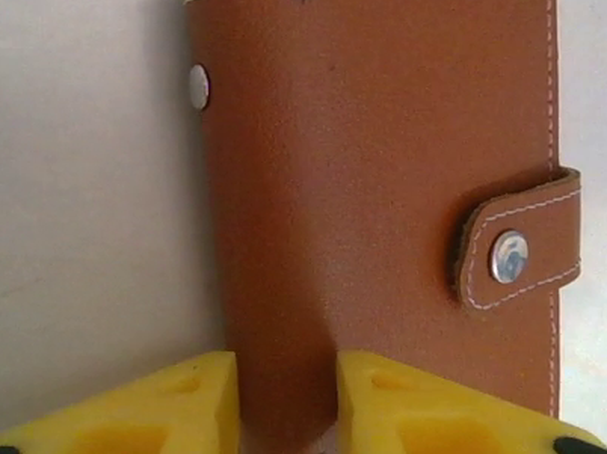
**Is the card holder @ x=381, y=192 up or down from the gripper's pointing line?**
up

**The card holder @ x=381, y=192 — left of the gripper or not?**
no

